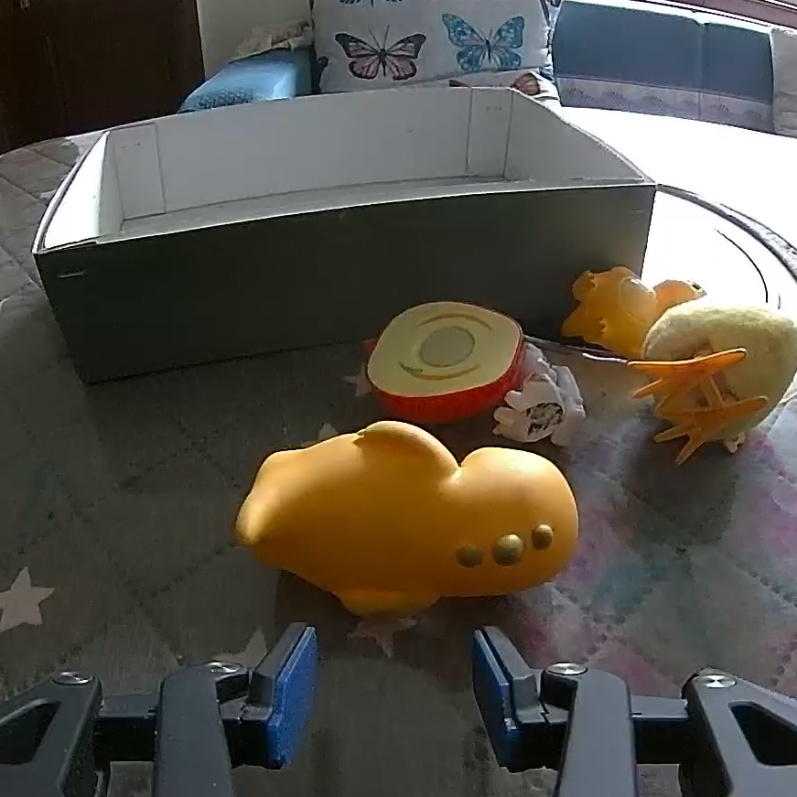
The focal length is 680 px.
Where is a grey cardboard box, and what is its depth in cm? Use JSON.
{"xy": [335, 290], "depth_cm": 28.4}
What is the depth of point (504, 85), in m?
1.475
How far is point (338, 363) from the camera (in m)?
0.297
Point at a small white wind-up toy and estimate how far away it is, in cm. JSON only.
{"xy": [540, 403], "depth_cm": 24.0}
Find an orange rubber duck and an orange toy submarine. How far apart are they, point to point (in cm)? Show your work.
Orange rubber duck: at (628, 298), depth ≈ 28.1 cm
Orange toy submarine: at (411, 519), depth ≈ 18.2 cm
Offset in the image plane ≈ 13.3 cm
Depth offset = 28.1 - 18.2 = 9.9 cm
Total distance = √(offset in the image plane² + depth offset²) = √(13.3² + 9.9²) = 16.6 cm
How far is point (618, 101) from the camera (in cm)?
168.3
